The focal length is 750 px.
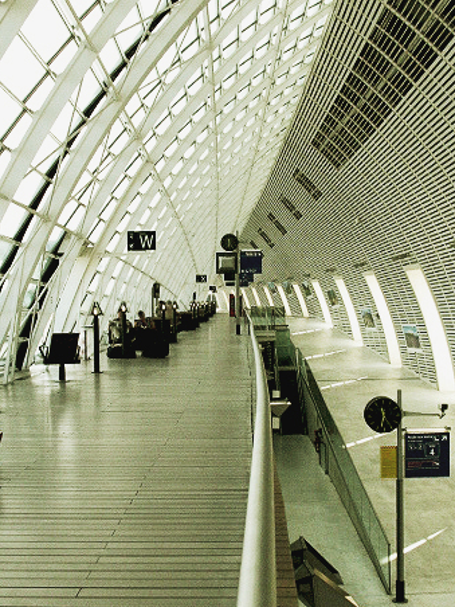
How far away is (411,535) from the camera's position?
21.1 meters

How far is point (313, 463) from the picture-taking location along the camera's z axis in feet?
96.9

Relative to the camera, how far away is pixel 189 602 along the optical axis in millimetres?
5042

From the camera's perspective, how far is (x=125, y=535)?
641 cm

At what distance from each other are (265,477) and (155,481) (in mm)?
5046

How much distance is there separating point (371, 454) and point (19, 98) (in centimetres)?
1880

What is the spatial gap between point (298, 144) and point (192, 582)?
40462 mm

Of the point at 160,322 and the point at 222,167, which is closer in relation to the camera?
the point at 160,322

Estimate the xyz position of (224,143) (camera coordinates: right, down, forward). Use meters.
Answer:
(-0.14, -8.81, 41.20)

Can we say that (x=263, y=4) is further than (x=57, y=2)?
Yes

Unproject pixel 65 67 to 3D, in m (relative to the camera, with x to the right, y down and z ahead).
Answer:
(-3.86, -5.60, 17.90)

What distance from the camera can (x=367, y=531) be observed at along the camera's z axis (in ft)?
63.3

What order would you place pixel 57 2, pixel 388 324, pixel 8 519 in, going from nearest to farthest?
pixel 8 519
pixel 57 2
pixel 388 324

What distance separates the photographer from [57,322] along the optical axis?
97.2 feet

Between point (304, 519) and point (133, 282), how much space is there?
28.2 metres

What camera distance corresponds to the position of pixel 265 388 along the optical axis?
8.16 metres

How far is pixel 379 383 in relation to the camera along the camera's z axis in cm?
3965

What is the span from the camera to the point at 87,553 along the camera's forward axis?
6.00m

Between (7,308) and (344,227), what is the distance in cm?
2503

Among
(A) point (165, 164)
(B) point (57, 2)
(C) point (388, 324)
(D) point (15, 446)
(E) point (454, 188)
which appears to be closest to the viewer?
(D) point (15, 446)

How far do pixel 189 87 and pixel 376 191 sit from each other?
9234 millimetres

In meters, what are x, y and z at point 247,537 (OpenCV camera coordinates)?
(0.07, 0.83, 2.65)

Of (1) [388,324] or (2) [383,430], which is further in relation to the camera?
(1) [388,324]
